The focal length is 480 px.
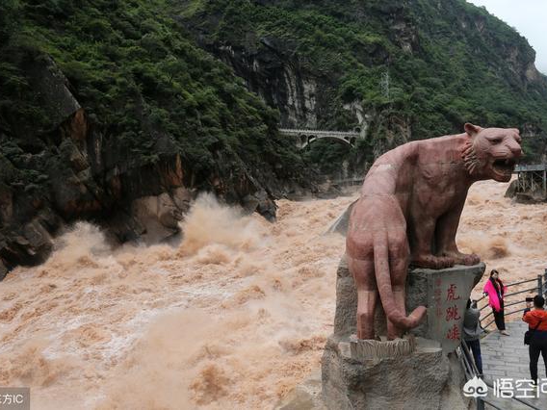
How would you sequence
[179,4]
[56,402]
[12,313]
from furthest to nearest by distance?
[179,4], [12,313], [56,402]

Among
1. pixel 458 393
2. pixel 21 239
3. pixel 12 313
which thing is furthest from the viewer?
pixel 21 239

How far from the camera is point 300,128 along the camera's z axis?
62.8 m

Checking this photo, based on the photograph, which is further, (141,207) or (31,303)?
(141,207)

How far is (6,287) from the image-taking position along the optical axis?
15.6 m

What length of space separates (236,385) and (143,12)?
33.2 m

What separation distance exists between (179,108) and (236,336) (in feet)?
57.6

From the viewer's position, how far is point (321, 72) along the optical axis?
208 ft

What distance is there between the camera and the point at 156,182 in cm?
2230

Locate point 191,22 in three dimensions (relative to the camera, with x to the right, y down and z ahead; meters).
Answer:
(-10.45, -23.18, 60.69)

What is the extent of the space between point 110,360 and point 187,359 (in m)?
1.70

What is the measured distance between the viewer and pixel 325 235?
20.6 m

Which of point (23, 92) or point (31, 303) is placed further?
point (23, 92)

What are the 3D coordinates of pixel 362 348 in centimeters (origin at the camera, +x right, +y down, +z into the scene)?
(100, 161, 531)

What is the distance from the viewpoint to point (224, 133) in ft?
96.6

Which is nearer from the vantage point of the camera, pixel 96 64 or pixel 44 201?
pixel 44 201

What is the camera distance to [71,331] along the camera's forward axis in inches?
462

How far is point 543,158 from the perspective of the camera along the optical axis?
220ft

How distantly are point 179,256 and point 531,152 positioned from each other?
201 feet

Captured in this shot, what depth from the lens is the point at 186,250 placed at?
20.0 m

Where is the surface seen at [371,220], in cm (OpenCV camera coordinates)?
(114, 18, 552)

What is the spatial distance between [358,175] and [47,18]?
39.5 metres

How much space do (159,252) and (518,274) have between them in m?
13.3
